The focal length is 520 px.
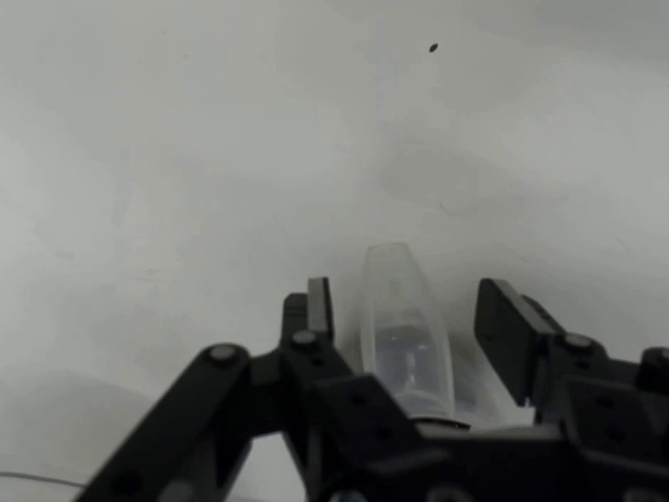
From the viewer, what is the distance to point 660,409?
11.9 cm

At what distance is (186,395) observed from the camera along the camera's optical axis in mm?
104

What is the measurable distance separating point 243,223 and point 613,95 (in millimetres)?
167

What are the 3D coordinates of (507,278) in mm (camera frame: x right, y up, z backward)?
(80, -13, -247)

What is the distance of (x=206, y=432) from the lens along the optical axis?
0.309 ft

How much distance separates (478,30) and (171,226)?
15.9 cm

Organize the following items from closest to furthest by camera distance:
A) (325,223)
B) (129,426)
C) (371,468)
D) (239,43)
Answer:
(371,468), (239,43), (325,223), (129,426)

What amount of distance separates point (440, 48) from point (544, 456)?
0.172 m

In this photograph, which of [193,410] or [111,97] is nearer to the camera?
[193,410]

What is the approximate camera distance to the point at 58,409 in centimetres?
27.7

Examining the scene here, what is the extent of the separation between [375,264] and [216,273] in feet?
0.253

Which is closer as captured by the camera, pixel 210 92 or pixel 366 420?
pixel 366 420

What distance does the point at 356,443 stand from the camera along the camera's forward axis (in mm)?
87

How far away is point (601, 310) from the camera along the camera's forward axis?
0.251 meters

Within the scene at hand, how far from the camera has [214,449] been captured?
0.327 ft

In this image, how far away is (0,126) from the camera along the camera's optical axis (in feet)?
0.751

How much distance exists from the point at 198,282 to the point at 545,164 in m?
0.167

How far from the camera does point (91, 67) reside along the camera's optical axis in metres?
0.221

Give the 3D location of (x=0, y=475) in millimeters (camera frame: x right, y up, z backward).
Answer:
(-194, -131, -294)

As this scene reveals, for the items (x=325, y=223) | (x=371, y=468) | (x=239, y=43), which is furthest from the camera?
(x=325, y=223)

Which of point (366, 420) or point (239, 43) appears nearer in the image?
point (366, 420)

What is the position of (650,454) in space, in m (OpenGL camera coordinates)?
(0.050, -0.033, -0.087)
